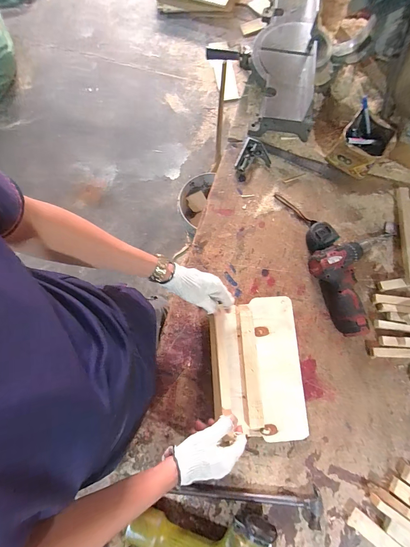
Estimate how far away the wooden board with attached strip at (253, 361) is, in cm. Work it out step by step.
Opposite edges: (253, 298), (272, 443)
Physical span ≈ 30.3 cm
Apparent span = √((272 - 253)² + (443 - 298)²) = 146 px
Focal length ≈ 270 px
Distance = focal length × physical span / apparent span = 270 × 30.3 / 146 = 56.0 cm
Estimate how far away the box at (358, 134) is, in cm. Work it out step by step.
Opposite edges: (367, 98), (327, 162)
Physical span ≈ 18.5 cm
Apparent span = √((367 - 327)² + (162 - 98)²) = 75 px
Distance = focal length × physical span / apparent span = 270 × 18.5 / 75 = 66.6 cm
